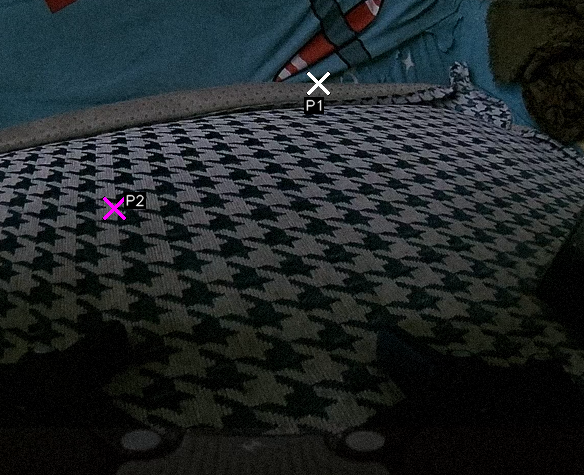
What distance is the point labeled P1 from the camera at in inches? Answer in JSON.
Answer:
{"estimate_in": 15.8}
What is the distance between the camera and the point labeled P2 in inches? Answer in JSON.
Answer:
{"estimate_in": 8.2}
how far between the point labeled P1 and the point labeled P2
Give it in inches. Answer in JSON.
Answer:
{"estimate_in": 11.1}
